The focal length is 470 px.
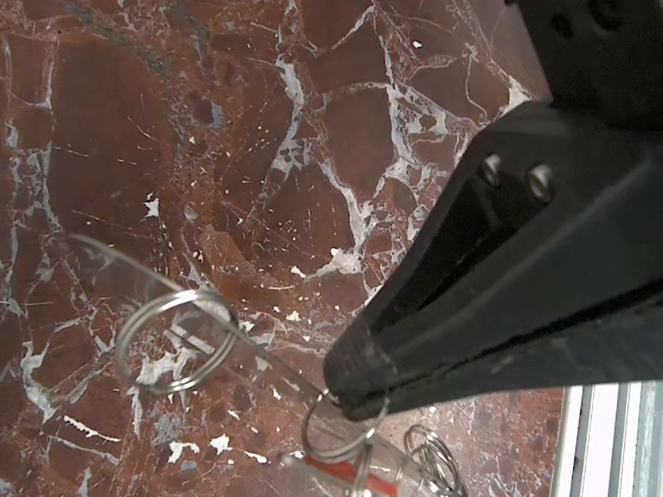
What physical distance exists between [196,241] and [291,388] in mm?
106

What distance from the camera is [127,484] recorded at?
0.257 meters

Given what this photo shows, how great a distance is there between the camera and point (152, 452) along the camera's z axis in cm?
26.4

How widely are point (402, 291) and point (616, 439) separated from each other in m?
0.314

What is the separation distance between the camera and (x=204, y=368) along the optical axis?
282 mm

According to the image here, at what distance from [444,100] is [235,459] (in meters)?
0.291

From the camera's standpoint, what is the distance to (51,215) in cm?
28.6

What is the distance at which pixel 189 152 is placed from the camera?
1.044 feet

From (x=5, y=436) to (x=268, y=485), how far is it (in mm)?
143

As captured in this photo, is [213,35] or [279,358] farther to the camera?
[213,35]

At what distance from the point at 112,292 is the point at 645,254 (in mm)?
275

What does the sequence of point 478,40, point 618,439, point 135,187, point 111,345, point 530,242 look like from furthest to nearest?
1. point 478,40
2. point 618,439
3. point 135,187
4. point 111,345
5. point 530,242

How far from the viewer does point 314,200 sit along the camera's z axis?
0.329m

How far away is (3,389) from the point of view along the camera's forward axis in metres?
0.256

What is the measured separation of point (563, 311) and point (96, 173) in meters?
0.292

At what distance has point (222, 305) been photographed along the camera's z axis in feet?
0.968

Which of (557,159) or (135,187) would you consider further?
(135,187)

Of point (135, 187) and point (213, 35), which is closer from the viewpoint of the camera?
point (135, 187)

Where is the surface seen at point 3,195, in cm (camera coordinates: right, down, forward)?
(-19.5, -2.9, 28.3)

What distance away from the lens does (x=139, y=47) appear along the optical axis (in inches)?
13.01

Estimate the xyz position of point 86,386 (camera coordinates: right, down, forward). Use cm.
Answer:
(-13.8, 7.3, 26.5)

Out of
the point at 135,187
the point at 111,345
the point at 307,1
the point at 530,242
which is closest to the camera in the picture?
the point at 530,242

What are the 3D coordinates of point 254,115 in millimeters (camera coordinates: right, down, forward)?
(-55, -88, 337)
